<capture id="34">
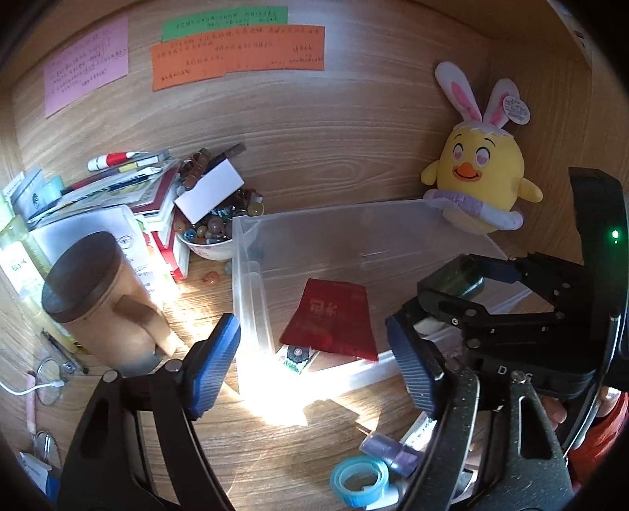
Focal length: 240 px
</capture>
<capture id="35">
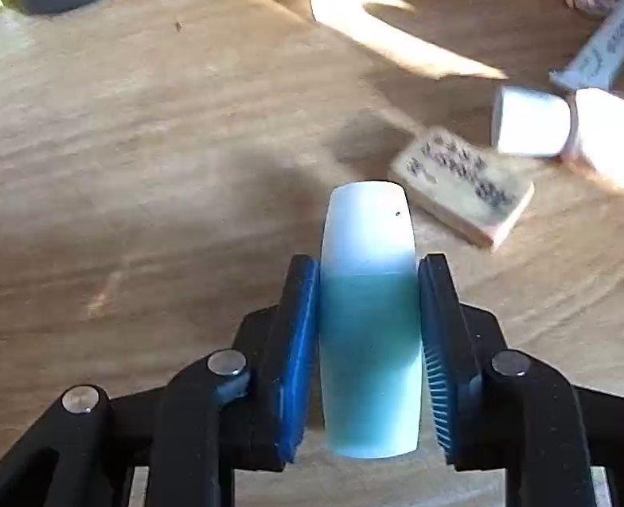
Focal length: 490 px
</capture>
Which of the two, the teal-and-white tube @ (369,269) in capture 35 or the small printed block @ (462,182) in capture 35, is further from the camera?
The small printed block.
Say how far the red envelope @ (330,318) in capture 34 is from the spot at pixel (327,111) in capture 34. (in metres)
Approx. 0.259 m.
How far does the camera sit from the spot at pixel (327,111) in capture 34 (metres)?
Approx. 0.278 m.
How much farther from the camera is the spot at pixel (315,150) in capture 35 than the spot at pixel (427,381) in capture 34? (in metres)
0.092 m.
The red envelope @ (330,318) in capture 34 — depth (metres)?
Approx. 0.165 m.
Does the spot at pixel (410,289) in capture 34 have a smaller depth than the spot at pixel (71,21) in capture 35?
No.
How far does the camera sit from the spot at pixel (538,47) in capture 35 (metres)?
Approx. 0.172 m.
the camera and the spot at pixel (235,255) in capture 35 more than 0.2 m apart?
No.
